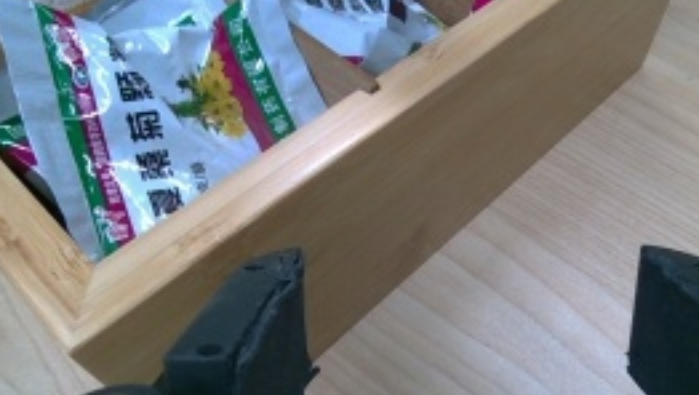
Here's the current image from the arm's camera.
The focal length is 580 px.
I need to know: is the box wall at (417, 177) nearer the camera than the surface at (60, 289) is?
no
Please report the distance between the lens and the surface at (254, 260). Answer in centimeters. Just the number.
11.7
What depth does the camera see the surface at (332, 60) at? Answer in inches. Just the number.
5.5
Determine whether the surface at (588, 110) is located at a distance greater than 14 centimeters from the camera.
yes
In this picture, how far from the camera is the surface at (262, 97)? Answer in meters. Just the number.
0.153
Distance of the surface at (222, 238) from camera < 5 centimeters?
no
